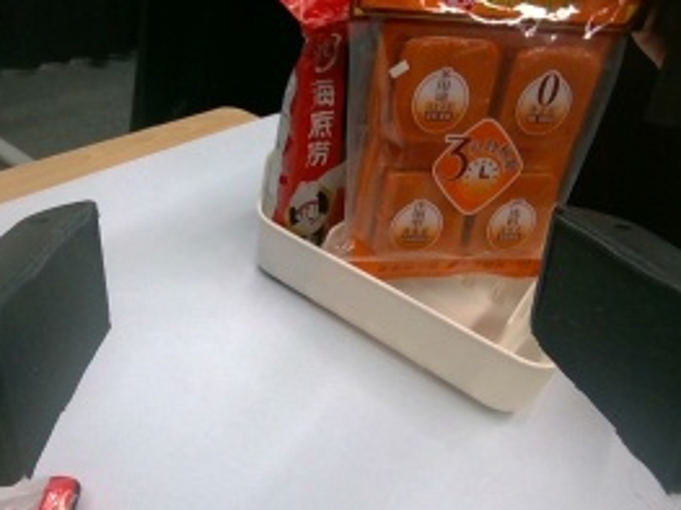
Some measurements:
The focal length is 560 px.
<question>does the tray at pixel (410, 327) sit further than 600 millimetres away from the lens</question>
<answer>No.</answer>
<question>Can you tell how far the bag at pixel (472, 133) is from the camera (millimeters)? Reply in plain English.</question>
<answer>The distance between the lens and the bag at pixel (472, 133) is 353 millimetres.</answer>
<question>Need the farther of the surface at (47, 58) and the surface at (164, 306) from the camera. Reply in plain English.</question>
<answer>Given the surface at (47, 58) and the surface at (164, 306), the farther one from the lens is the surface at (47, 58).</answer>
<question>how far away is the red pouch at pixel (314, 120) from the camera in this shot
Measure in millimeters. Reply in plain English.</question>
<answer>The red pouch at pixel (314, 120) sits 360 millimetres from the camera.</answer>
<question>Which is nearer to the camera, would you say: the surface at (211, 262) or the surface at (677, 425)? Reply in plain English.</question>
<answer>Of the surface at (211, 262) and the surface at (677, 425), the camera is closer to the surface at (677, 425).</answer>
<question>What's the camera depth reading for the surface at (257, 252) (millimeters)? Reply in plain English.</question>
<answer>In camera coordinates, the surface at (257, 252) has a depth of 412 millimetres.</answer>
